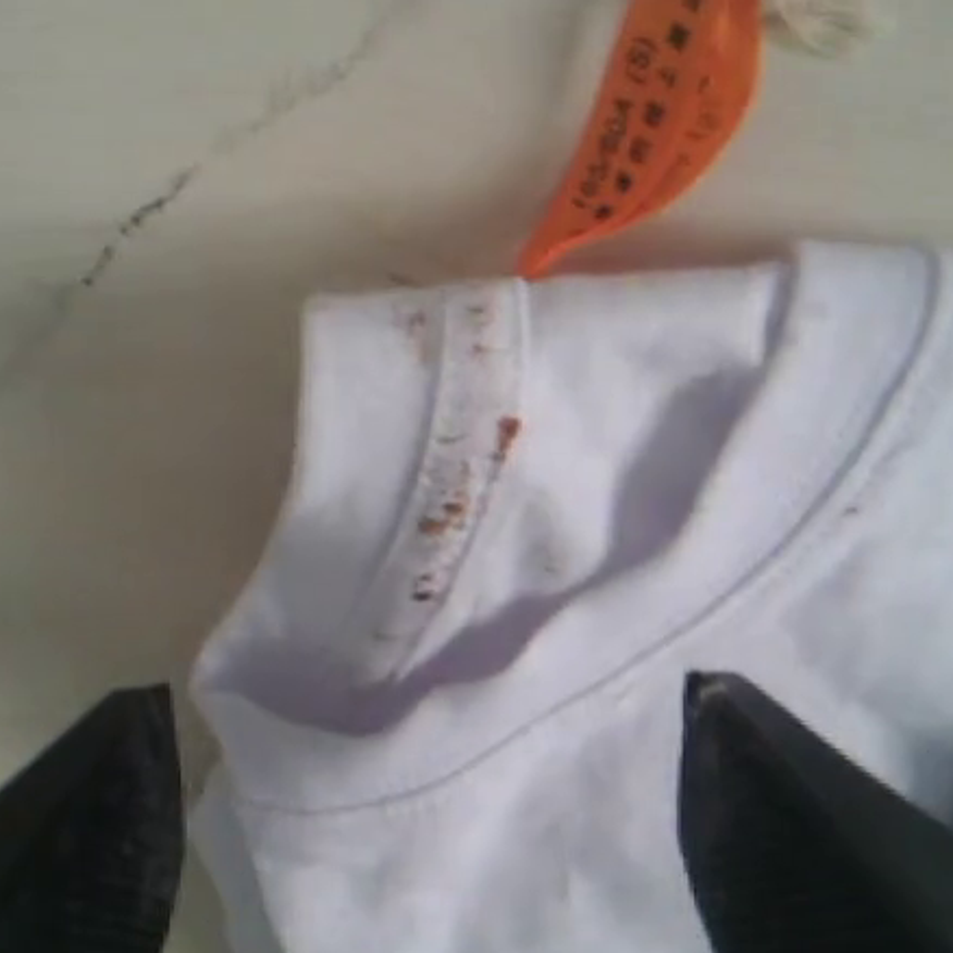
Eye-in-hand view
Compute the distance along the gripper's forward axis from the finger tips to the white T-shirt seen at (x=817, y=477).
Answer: Roughly 2.1 in.
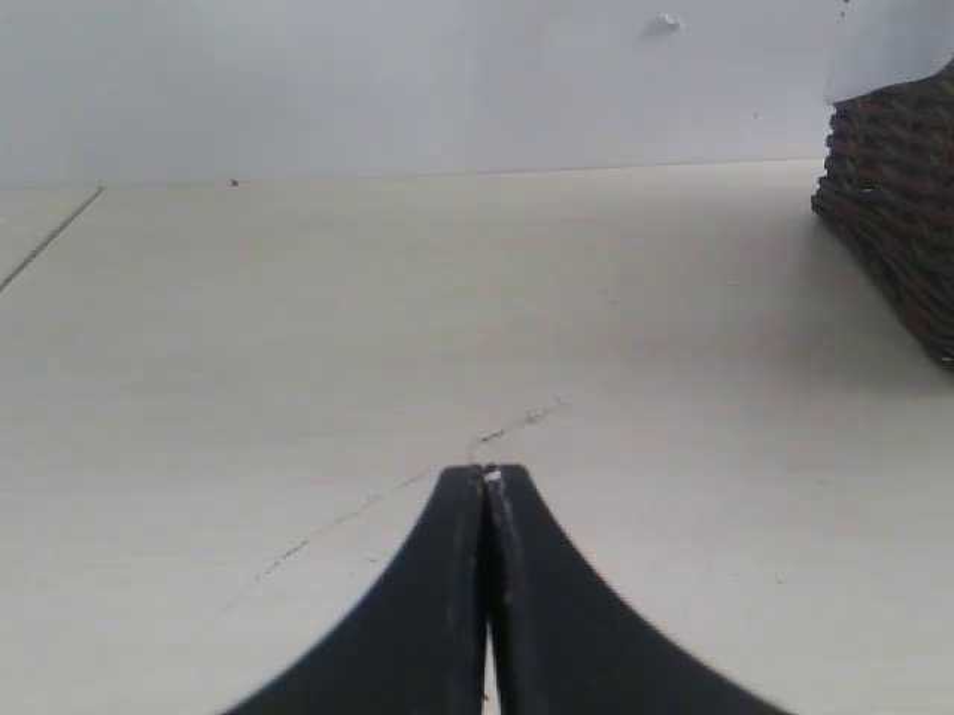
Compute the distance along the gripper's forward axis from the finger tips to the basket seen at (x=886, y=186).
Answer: Roughly 13.5 in.
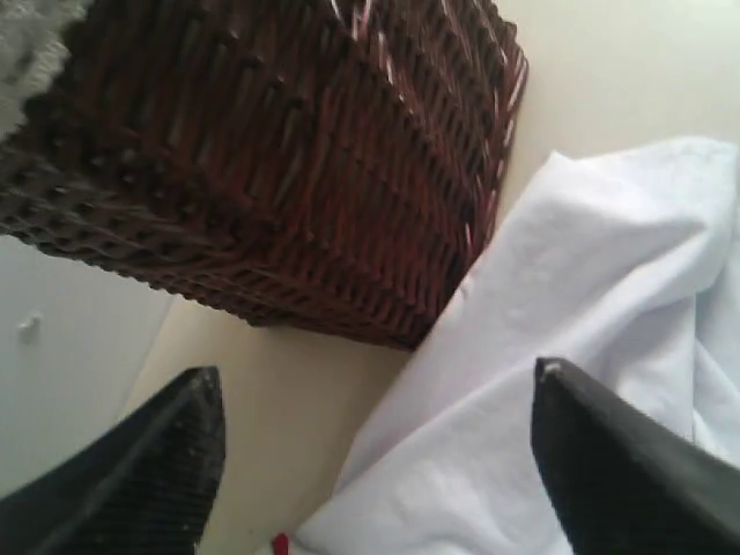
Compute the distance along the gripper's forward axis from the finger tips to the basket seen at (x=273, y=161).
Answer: Roughly 5.9 in.
